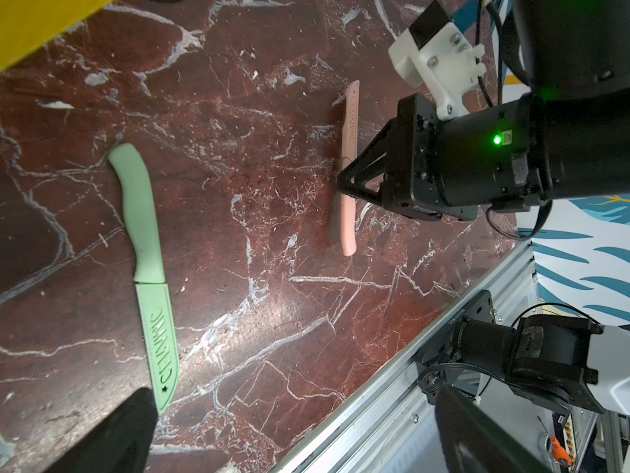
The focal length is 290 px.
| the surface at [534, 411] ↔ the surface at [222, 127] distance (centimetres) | 75.2 |
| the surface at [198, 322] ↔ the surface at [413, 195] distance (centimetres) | 17.4 |
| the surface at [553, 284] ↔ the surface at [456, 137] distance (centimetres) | 61.1 |
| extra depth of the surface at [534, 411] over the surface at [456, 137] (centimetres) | 41.5 |
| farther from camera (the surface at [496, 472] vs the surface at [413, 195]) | surface at [413, 195] |
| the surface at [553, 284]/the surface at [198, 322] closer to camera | surface at [198, 322] |
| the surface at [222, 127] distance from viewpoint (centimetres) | 22.4 |
